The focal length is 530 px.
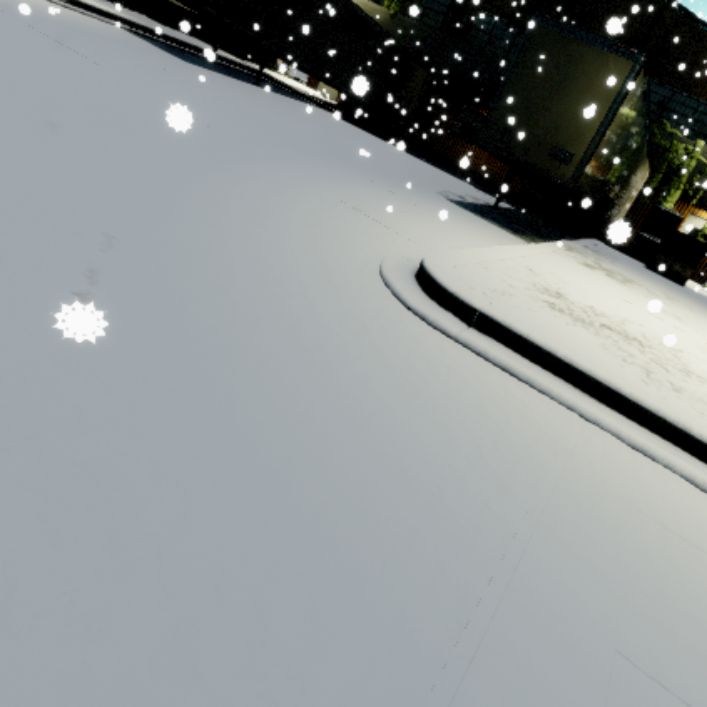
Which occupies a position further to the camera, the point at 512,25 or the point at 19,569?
the point at 512,25

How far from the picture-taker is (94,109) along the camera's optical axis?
284 inches

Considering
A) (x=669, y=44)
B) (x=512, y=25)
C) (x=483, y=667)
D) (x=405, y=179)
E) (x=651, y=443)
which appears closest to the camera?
(x=483, y=667)

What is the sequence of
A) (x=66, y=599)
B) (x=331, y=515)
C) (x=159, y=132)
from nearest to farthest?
(x=66, y=599) < (x=331, y=515) < (x=159, y=132)

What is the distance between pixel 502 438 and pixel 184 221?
3.25m

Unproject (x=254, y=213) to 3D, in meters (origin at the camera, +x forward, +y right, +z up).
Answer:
(5.91, -1.02, 1.46)

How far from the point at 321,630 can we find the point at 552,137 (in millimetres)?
12687

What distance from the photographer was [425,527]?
243 centimetres

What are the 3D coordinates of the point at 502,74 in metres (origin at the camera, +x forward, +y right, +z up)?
(26.59, 7.32, 13.39)

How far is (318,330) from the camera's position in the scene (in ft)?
12.9

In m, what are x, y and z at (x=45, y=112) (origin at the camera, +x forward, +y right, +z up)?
(6.21, -3.24, 2.53)

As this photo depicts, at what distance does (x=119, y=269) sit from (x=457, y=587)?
9.27ft

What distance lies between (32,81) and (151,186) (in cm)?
331

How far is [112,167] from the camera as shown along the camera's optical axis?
17.7ft

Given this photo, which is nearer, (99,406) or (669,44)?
(99,406)

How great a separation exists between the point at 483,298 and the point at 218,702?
455cm

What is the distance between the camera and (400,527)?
2372 mm

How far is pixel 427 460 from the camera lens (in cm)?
293

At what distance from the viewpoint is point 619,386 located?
4.51 m

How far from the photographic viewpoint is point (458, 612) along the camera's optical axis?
2057mm

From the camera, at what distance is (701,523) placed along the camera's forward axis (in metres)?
3.44

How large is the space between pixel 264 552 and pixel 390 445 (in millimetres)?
1109

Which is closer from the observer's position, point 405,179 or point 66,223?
point 66,223
